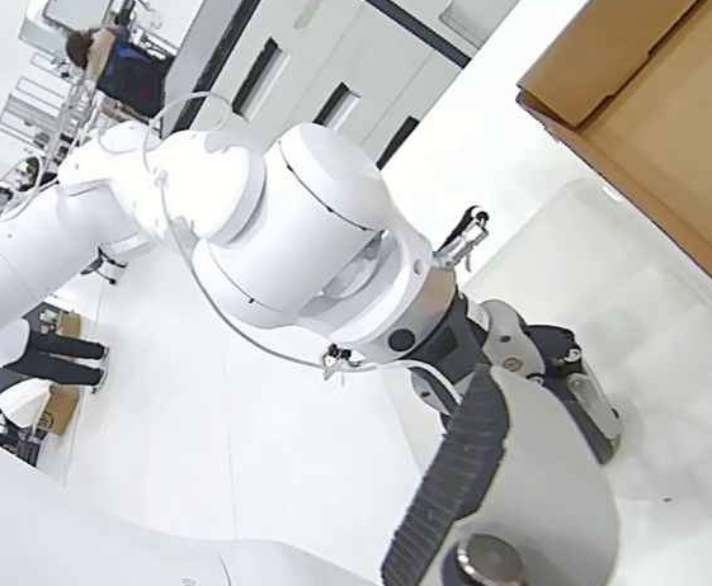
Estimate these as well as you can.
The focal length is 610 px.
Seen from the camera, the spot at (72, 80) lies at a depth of 14 ft.
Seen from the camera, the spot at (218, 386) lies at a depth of 10 ft.
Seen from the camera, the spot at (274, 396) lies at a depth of 8 ft.
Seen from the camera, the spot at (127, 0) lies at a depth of 13 ft.
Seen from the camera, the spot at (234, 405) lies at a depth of 9 ft.
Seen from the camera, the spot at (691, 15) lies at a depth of 2 ft.
